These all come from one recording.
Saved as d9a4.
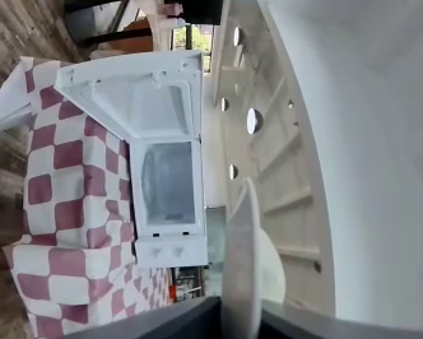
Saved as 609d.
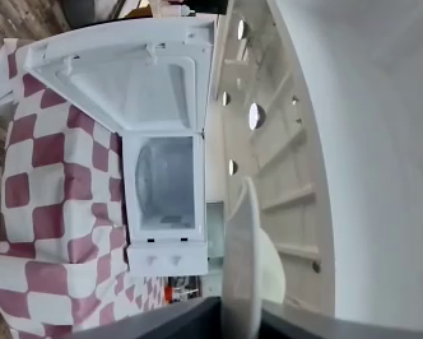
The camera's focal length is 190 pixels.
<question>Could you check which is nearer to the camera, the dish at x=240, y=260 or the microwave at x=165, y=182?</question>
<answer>The dish.</answer>
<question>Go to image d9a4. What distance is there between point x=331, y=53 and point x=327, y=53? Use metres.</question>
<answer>0.08 meters.</answer>
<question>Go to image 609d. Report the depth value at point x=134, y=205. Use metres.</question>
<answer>0.56 meters.</answer>
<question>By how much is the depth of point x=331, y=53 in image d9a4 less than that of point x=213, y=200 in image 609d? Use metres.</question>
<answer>3.58 meters.</answer>
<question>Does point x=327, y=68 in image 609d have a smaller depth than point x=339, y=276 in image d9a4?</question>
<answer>No.</answer>
